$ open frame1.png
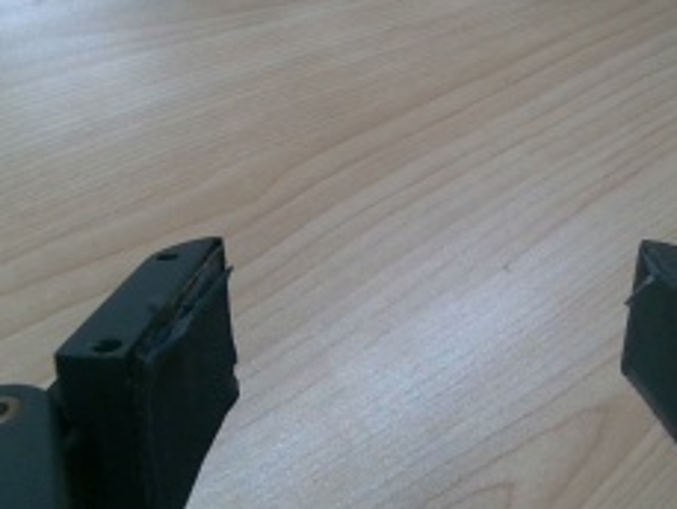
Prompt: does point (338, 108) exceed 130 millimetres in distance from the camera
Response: Yes

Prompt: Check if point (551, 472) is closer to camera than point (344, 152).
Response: Yes

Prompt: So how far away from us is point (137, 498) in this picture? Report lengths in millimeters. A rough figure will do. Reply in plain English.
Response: Measured from the camera, point (137, 498) is 78 millimetres away.

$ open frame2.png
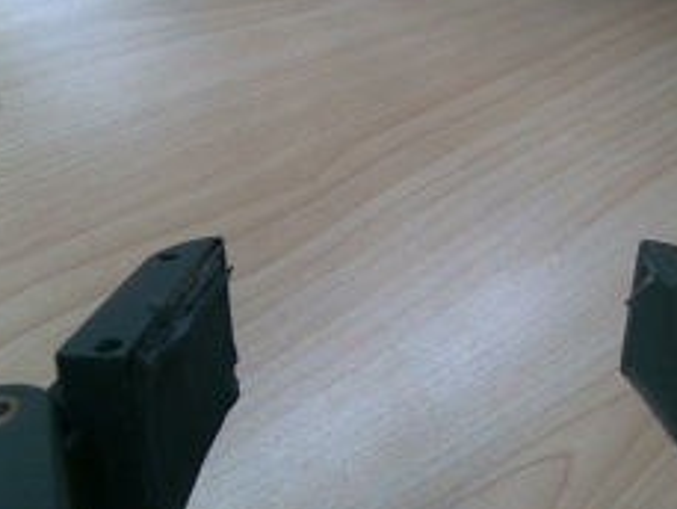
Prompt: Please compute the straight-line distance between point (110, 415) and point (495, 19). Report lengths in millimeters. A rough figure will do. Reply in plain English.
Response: Point (110, 415) and point (495, 19) are 268 millimetres apart.

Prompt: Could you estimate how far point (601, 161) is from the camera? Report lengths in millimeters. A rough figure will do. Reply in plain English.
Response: The depth at point (601, 161) is 241 millimetres.

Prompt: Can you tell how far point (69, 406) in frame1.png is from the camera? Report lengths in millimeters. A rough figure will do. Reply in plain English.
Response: Relative to the camera, point (69, 406) in frame1.png sits at a depth of 76 millimetres.

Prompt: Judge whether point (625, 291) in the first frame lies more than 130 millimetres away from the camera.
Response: Yes

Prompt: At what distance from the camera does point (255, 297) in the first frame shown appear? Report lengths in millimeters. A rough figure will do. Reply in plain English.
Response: The z-distance from the camera to point (255, 297) in the first frame shown is 199 millimetres.

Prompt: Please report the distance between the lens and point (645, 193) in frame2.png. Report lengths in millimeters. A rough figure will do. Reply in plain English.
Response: The depth of point (645, 193) in frame2.png is 232 millimetres.

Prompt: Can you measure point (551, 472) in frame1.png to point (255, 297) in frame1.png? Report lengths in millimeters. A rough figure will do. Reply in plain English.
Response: In the real scene, point (551, 472) in frame1.png and point (255, 297) in frame1.png are separated by 100 millimetres, point to point.

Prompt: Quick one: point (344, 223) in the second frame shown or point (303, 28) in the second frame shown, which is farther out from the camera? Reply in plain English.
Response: Of the two, point (303, 28) in the second frame shown and point (344, 223) in the second frame shown, the farther is point (303, 28) in the second frame shown.

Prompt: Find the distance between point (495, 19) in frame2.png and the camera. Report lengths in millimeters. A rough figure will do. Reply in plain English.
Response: The distance from the camera to point (495, 19) in frame2.png is 291 millimetres.

